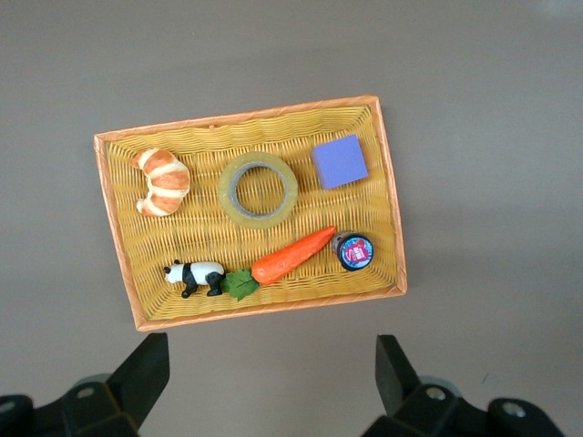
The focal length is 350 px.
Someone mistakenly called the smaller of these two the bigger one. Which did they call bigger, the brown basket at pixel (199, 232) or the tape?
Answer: the tape
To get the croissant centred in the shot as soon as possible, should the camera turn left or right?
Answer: left
